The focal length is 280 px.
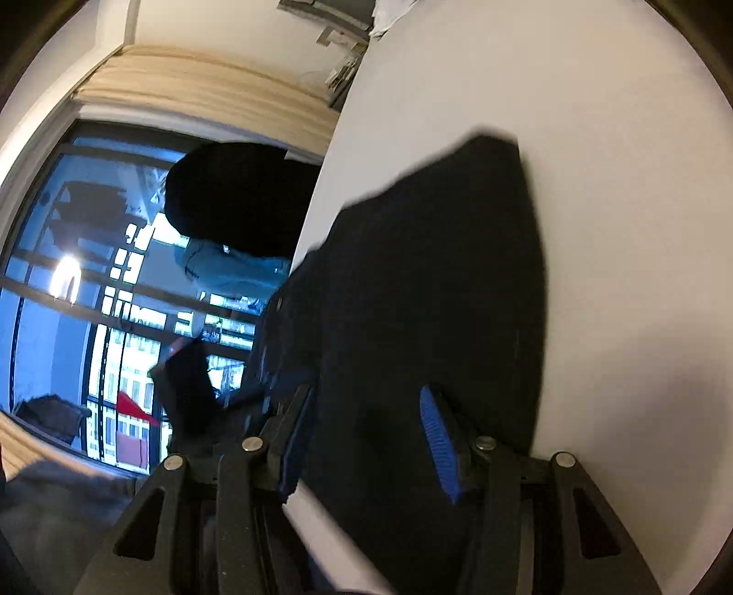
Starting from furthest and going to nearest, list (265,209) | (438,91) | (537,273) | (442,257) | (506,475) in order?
1. (265,209)
2. (438,91)
3. (442,257)
4. (537,273)
5. (506,475)

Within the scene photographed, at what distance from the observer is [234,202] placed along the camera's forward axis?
1.006 meters

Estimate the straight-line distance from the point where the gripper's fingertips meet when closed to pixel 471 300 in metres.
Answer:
0.069

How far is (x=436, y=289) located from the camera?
0.499ft

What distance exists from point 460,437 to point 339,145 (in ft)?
1.954

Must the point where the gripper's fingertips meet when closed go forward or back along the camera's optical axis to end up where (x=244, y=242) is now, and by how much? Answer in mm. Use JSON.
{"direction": "forward", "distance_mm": 957}

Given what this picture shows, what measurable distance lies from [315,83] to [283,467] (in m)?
2.318

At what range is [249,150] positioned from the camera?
107.2 cm

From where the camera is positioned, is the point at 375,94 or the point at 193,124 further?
the point at 193,124

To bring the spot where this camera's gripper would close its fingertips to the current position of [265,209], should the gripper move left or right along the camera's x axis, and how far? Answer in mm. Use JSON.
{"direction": "left", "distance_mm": 416}

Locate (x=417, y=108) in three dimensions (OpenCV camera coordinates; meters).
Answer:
(0.057, -0.237, 0.250)

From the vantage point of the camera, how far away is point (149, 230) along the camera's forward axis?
6.368 ft

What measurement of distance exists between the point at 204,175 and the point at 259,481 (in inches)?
51.99

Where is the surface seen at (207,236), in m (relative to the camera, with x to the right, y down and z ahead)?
(-0.694, -0.352, 1.044)

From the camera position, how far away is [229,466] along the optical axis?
0.066m

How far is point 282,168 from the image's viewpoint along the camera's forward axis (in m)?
1.137

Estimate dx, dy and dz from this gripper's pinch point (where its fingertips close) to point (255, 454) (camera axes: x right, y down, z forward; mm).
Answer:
(-35, 5, -56)

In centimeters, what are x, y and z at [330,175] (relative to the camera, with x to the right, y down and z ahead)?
(-6.7, -26.7, 47.5)

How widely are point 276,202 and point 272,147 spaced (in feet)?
1.244

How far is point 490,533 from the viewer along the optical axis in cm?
4.5

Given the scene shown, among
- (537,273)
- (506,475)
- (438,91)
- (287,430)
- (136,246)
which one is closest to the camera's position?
(506,475)

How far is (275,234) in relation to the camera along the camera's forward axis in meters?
1.084

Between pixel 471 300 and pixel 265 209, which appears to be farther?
pixel 265 209

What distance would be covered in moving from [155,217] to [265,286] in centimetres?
142.5

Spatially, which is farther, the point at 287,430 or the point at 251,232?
the point at 251,232

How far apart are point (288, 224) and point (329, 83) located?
4.261ft

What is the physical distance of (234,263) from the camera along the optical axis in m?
1.862
